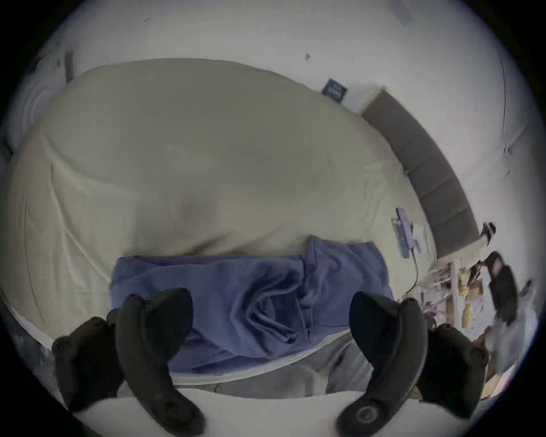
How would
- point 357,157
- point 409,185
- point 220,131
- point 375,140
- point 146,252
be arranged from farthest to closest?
point 375,140, point 409,185, point 357,157, point 220,131, point 146,252

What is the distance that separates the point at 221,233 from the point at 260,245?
0.057m

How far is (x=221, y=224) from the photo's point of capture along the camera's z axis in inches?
8.33

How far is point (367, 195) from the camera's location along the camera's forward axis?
1.386 feet

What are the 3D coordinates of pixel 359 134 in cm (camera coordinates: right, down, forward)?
(44.4, -43.4, 68.0)

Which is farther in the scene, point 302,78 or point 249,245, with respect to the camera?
point 302,78

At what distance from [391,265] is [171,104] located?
0.704m

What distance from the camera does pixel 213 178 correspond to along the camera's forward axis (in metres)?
0.238

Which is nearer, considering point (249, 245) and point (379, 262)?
point (249, 245)

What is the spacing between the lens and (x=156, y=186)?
192mm

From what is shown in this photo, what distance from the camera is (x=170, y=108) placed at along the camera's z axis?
27.2 cm

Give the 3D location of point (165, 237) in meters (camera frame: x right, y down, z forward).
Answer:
(-0.135, 0.022, 0.173)

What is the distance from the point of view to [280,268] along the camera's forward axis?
0.207m

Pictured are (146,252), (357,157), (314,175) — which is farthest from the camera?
(357,157)

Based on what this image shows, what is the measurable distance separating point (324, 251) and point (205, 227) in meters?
0.193

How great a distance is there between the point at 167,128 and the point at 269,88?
526 mm

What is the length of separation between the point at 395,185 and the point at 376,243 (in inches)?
15.92

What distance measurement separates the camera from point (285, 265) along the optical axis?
0.693ft

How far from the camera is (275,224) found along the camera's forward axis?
0.248 m

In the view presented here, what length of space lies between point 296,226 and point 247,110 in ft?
1.136

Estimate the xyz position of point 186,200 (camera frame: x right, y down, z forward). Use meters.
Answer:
(-0.122, -0.026, 0.205)

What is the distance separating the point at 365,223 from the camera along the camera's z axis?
363 mm

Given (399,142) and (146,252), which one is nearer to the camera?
(146,252)
